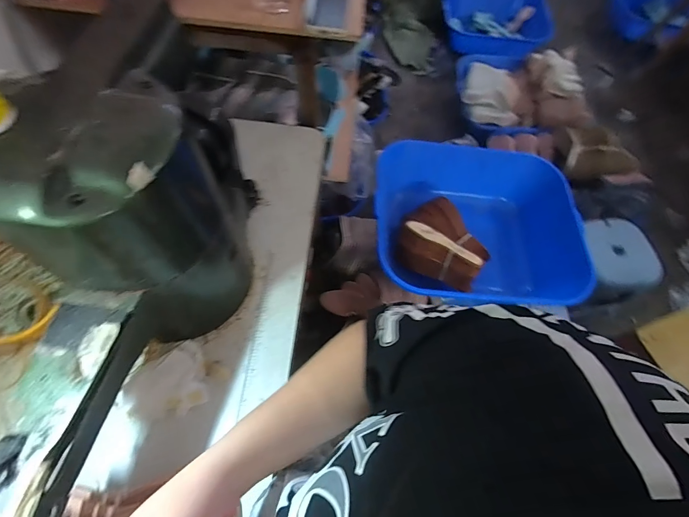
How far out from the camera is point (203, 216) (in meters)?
0.416

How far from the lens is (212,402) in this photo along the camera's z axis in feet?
1.649

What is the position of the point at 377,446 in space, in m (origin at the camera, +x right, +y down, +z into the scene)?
(0.022, 0.125, 0.229)

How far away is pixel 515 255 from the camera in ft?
3.735

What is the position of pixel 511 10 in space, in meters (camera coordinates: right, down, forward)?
(0.915, -1.360, 1.890)

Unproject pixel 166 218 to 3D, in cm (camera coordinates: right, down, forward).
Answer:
(-18.8, -4.3, 36.4)

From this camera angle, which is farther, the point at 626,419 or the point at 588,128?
the point at 588,128

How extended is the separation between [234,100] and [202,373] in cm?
61.1

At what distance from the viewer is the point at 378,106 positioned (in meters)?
1.605

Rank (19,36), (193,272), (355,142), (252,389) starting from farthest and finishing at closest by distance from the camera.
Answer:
(355,142) > (19,36) > (252,389) > (193,272)

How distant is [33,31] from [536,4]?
2.208m

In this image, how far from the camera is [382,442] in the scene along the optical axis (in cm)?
23.0

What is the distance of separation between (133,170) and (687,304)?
6.330 feet

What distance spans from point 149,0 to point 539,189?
3.636 feet

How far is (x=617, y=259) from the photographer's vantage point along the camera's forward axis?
1223 mm

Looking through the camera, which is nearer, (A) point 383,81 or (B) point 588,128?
(B) point 588,128

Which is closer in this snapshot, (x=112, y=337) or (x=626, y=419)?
(x=626, y=419)

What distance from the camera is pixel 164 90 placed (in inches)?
13.51

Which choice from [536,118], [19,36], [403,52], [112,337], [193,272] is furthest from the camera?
[403,52]

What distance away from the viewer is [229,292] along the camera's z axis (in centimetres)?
53.7

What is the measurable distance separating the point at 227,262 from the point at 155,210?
151 millimetres

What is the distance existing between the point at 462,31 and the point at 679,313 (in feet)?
6.089

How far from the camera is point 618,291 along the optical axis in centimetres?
127.8
